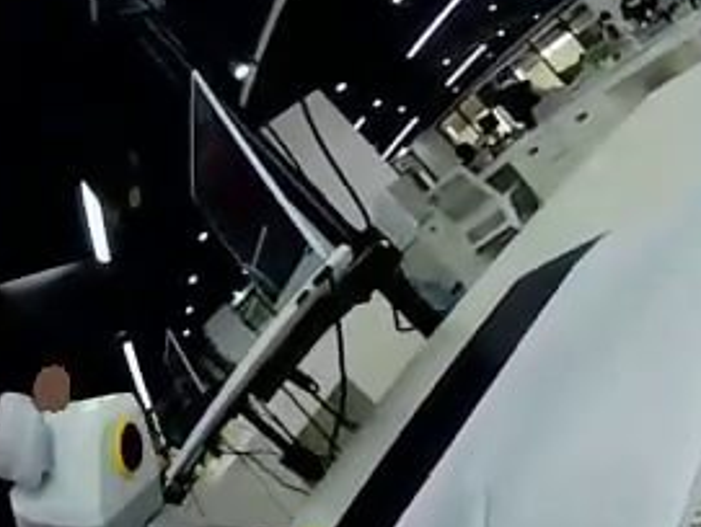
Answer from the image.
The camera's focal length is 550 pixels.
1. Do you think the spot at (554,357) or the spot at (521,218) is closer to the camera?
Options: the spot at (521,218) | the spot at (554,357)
the spot at (554,357)
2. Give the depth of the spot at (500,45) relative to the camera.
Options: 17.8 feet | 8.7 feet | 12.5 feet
17.8 feet
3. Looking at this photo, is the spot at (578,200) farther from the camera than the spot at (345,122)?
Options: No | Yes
No
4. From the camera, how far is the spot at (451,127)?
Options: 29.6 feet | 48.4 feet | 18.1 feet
18.1 feet
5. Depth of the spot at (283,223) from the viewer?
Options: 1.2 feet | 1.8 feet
1.8 feet
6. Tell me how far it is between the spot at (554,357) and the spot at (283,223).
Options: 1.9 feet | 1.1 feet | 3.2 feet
1.1 feet
